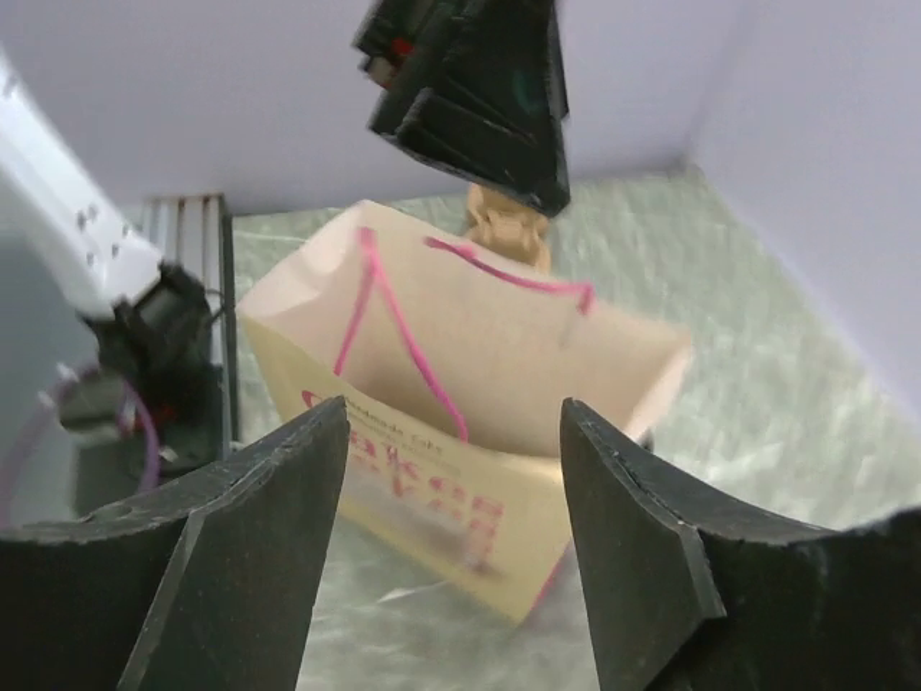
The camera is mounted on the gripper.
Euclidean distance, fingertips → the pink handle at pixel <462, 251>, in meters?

0.205 metres

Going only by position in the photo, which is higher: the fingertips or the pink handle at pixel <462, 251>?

The pink handle at pixel <462, 251>

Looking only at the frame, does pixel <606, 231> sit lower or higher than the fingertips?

Higher

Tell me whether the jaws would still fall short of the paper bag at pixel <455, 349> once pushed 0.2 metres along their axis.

No

